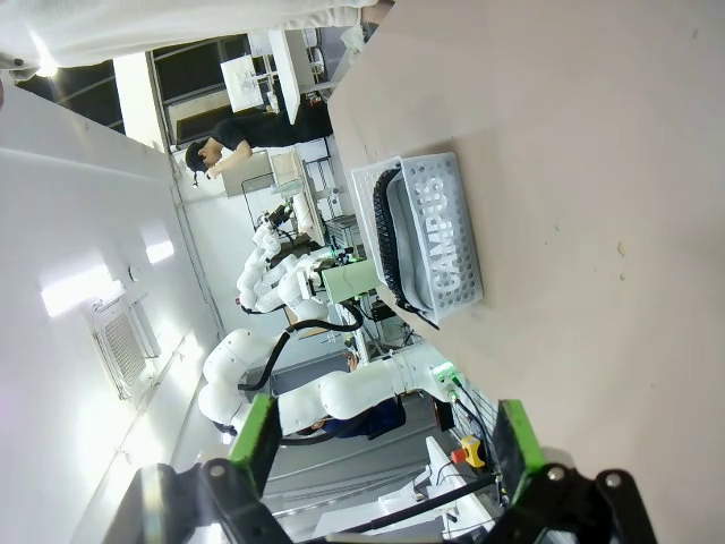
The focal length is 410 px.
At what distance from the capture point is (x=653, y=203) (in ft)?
0.704

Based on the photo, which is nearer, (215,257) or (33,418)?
(33,418)

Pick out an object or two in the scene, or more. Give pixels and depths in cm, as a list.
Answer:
- basket [470,285]: 50.9 cm

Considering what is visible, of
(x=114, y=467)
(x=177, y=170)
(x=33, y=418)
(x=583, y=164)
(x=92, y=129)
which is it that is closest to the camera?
(x=583, y=164)

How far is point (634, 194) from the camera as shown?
0.228m

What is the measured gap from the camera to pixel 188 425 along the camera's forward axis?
3306mm

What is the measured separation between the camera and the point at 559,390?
1.298ft

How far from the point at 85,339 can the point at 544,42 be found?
2.811 m

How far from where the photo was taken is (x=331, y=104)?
41.72 inches

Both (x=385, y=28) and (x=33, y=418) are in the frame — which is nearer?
(x=385, y=28)

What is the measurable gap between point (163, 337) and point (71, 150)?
189.4cm

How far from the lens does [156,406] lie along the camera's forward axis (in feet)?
9.586

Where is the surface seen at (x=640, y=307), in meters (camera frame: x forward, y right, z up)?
(0.250, 0.202, -0.020)

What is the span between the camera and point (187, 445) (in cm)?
313.0

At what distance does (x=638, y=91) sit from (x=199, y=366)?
15.103 ft

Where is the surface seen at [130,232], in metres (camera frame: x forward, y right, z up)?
(3.401, -2.169, 0.438)

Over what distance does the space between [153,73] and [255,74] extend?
6.741ft

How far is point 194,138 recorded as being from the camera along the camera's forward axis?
5.341 metres
